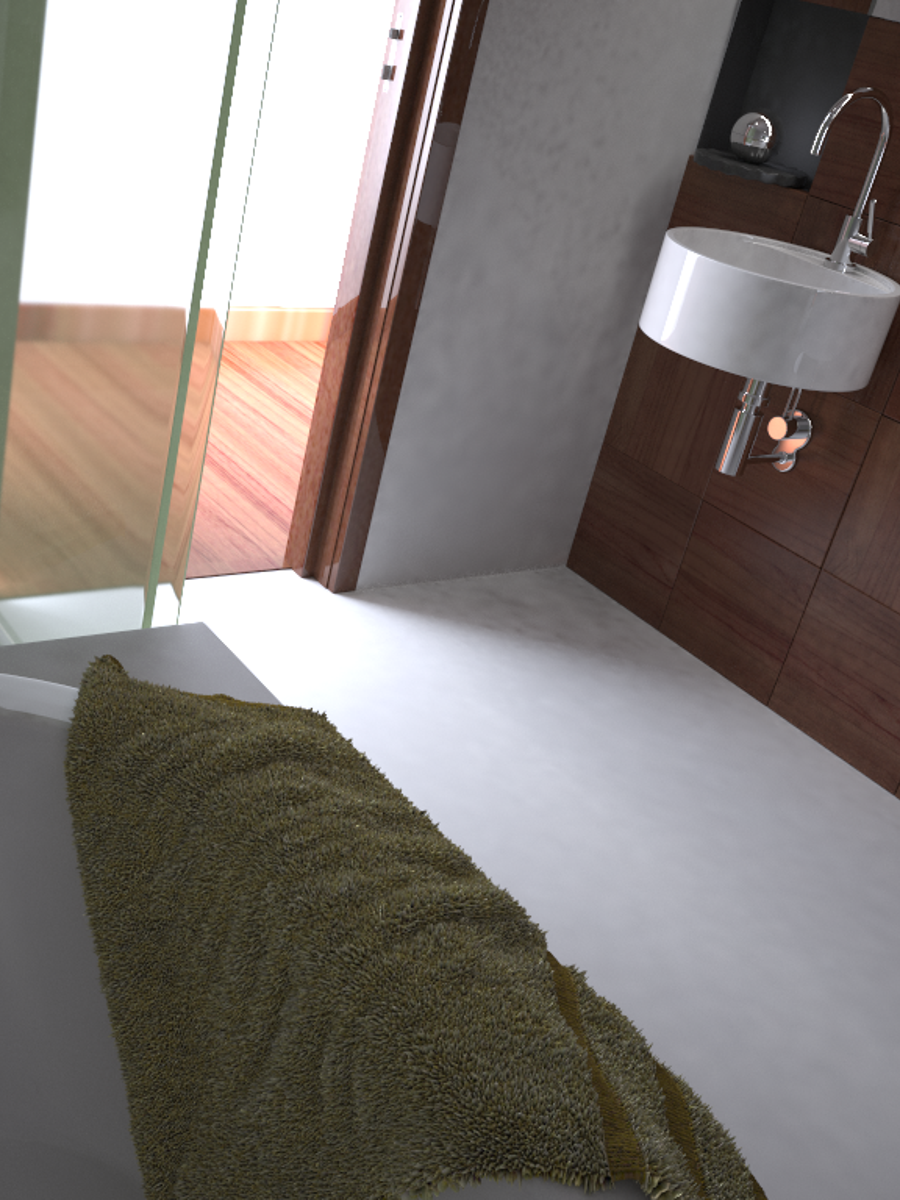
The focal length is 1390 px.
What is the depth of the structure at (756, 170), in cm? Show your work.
Edge pixels: (693, 154), (809, 183)
Actual size ≈ 23.4 cm
Size in pixels = √((809 − 693)² + (183 − 154)²) = 120 px
Distance from the camera = focal length × actual size / size in pixels = 1390 × 23.4 / 120 = 271.0 cm
